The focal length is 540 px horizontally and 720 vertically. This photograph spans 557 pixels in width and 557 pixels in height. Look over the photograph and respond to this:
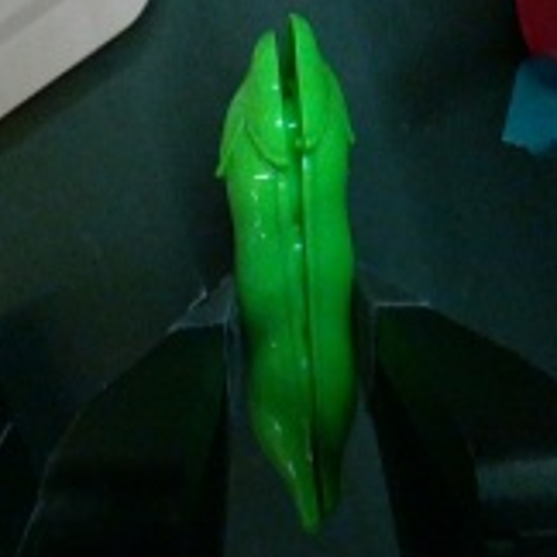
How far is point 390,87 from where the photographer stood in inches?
6.79

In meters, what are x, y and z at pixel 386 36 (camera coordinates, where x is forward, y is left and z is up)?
(0.170, -0.035, 0.058)

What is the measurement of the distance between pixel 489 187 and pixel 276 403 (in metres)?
0.102

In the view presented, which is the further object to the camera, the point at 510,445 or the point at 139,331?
the point at 139,331

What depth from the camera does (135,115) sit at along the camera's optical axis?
0.161 meters

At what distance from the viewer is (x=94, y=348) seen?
0.554 feet

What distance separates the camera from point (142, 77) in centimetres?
16.0

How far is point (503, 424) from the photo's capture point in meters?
0.078

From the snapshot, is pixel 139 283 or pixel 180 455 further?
pixel 139 283

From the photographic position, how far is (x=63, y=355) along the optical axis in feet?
0.550

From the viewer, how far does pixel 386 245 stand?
7.06 inches

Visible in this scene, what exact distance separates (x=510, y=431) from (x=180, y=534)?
4.6 centimetres

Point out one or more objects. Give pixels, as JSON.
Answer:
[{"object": "pea", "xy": [287, 211]}]

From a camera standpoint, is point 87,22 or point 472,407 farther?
point 87,22

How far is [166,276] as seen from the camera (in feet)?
0.555

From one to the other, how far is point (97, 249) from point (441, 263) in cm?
11.2

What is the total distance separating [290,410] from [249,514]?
7.2 centimetres

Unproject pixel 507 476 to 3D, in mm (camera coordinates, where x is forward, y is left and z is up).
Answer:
(73, -30, -20)
